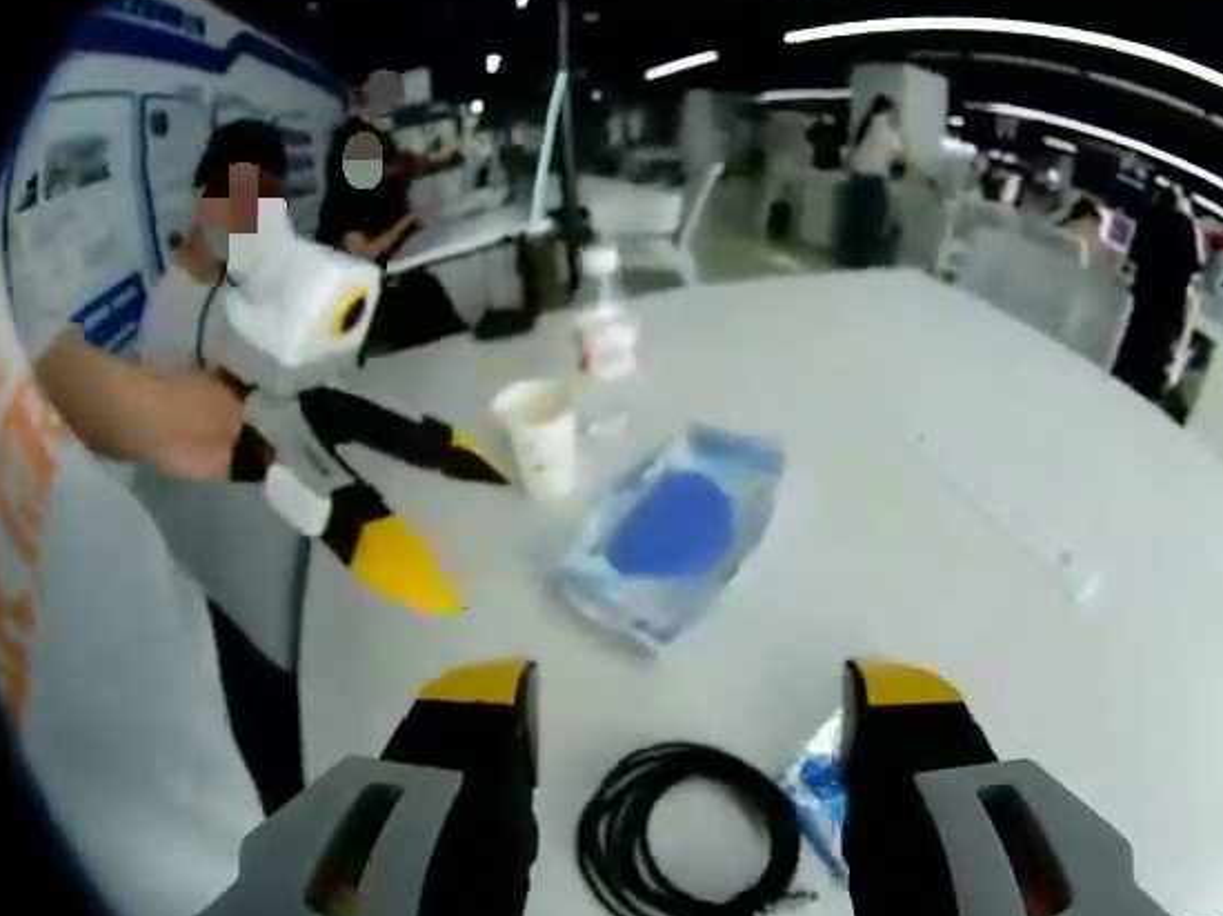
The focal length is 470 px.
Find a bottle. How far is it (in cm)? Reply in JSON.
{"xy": [605, 330], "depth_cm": 38.7}
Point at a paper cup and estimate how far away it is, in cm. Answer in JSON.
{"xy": [532, 410], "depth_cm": 37.9}
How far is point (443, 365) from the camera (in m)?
0.597
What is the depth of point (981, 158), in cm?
244.6
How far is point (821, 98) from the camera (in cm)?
341.4
